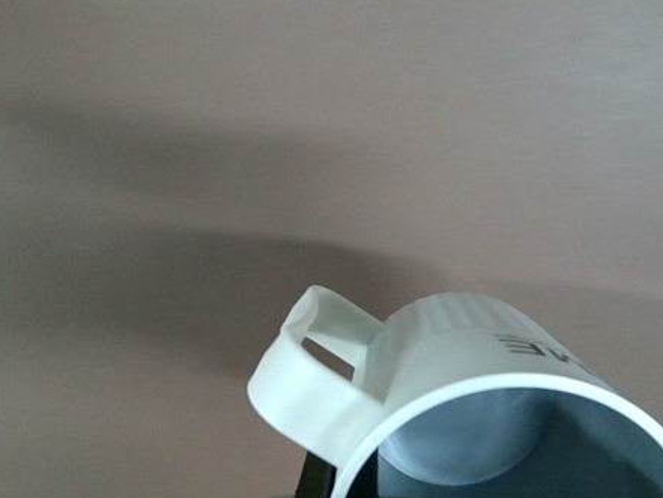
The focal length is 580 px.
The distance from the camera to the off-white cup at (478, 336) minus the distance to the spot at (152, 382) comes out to -19.3 centimeters.
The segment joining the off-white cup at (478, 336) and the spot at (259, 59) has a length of 19.8 centimeters.
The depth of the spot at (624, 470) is 14.2 centimeters.
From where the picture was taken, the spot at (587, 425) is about 16.4 centimeters away.
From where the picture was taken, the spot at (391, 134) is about 29.3 centimeters away.
